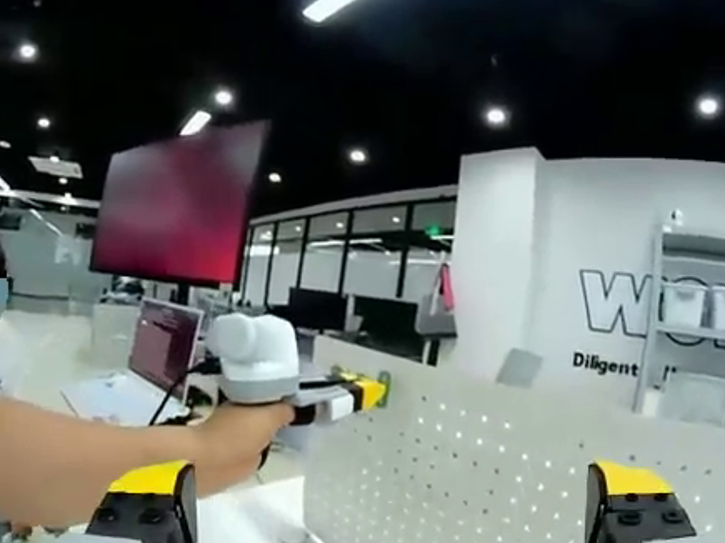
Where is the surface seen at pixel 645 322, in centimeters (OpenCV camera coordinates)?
(201.4, 31.4, 189.9)

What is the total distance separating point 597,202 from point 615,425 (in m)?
2.75

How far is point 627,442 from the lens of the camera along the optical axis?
8.08 inches

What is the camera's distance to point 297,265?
5.56 meters

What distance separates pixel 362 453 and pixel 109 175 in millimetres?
1024

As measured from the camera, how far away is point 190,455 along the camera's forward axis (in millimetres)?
222

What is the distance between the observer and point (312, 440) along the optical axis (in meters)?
0.51

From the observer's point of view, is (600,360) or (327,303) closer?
(600,360)

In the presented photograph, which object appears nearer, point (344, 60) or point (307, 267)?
point (344, 60)

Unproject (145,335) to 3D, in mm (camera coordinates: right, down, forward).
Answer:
(-622, 166, 856)

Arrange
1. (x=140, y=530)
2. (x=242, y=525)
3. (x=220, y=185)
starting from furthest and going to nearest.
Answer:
(x=220, y=185)
(x=242, y=525)
(x=140, y=530)

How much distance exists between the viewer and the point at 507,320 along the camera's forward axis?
2.47 meters

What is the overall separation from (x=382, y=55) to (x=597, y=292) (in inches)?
98.34

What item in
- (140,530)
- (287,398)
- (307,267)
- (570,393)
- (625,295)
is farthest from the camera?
(307,267)

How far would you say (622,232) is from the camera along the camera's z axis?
213.1 cm

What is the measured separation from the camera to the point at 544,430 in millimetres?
264

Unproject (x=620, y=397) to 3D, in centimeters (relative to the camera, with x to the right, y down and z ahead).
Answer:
(187.1, 88.0, 193.2)

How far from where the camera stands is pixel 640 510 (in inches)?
2.07

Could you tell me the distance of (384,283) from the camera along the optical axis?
14.573 feet

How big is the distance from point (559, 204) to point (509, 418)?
9.158 ft

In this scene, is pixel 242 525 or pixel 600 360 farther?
pixel 600 360

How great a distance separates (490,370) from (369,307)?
1914mm

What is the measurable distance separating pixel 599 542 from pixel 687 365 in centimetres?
272.2
